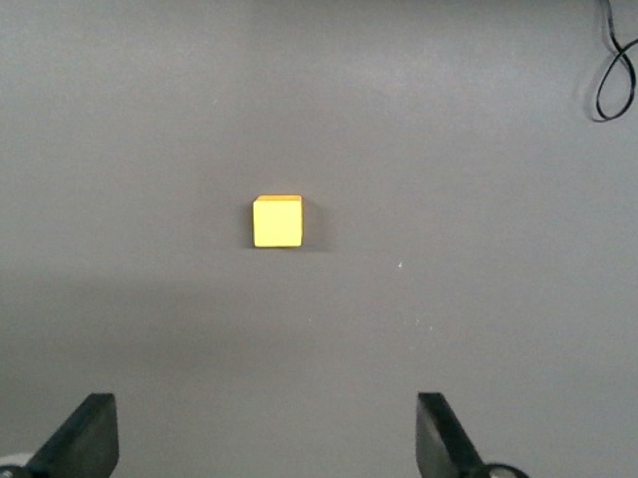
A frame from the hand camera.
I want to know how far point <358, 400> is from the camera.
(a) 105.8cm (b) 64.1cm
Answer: b
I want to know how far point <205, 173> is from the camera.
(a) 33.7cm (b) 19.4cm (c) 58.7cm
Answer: c
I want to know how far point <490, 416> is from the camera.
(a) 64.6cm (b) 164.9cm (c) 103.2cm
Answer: a
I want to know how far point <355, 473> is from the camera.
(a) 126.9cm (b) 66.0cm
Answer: b
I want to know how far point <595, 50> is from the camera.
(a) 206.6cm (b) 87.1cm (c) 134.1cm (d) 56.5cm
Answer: d
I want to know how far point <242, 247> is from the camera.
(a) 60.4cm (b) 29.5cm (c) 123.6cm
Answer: a
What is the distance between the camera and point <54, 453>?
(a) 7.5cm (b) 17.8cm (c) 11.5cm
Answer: c
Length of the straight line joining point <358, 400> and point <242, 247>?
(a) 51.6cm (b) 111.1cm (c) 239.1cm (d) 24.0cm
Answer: d
